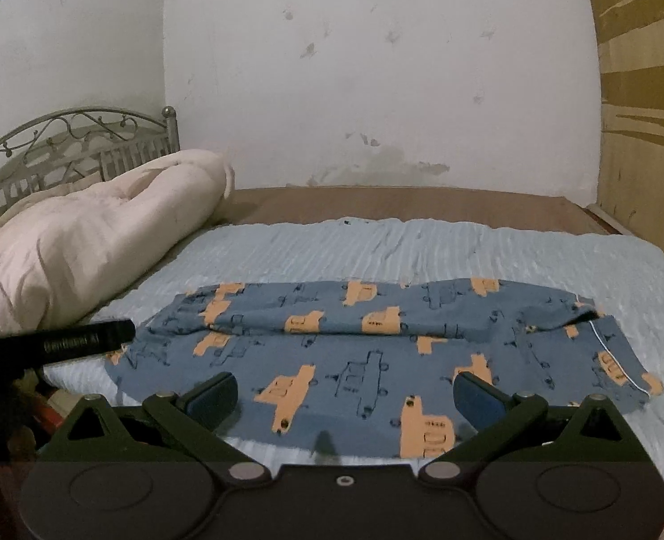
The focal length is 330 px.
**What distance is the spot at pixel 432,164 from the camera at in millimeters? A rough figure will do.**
1476 mm

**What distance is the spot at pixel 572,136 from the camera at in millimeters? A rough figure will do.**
1160 mm

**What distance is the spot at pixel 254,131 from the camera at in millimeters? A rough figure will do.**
1699 mm

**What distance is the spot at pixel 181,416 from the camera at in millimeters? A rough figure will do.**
75 mm

